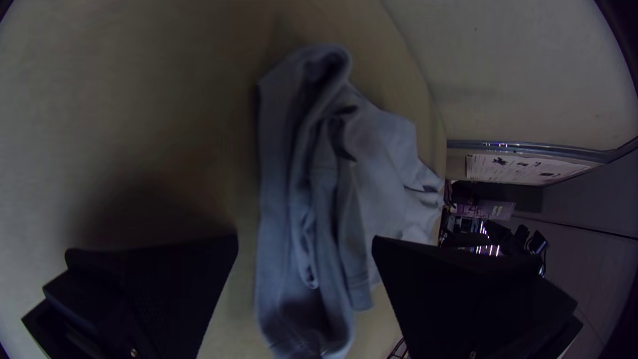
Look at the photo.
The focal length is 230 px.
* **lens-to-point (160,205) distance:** 82 mm
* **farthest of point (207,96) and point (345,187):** point (345,187)
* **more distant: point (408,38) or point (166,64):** point (408,38)
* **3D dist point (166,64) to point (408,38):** 444 mm
